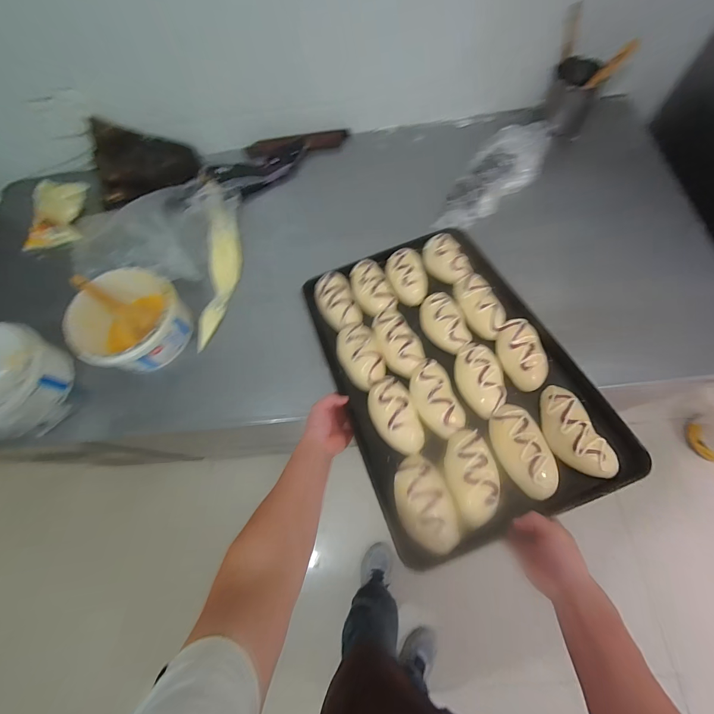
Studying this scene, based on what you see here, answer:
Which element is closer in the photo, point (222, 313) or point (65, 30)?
point (222, 313)

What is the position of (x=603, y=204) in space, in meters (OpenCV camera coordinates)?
(0.644, -0.397, 0.881)

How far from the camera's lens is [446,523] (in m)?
0.484

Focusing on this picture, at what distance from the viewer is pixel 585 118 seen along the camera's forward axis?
0.836 meters

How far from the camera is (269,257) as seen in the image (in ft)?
2.775

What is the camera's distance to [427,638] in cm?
116.2

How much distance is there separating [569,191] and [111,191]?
1.239 m

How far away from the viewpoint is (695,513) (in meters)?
1.275

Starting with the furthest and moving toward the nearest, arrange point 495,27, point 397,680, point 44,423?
point 495,27 → point 44,423 → point 397,680

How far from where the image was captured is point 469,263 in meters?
0.723

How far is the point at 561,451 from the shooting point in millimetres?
519

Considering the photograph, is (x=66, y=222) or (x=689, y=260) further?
(x=66, y=222)

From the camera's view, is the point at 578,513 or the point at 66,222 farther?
the point at 578,513

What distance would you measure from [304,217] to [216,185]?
0.753ft

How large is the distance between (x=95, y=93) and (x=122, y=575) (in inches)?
47.75

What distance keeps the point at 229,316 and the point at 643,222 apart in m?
1.033

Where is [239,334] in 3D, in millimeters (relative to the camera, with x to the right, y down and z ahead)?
(-285, -54, 819)

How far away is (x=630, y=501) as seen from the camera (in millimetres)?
1277

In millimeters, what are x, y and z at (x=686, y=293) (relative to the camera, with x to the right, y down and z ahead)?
(755, -145, 772)

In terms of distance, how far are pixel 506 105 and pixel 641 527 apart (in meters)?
1.548

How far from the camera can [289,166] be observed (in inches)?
35.94

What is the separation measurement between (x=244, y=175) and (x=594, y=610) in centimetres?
108.4

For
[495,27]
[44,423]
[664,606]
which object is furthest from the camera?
[664,606]
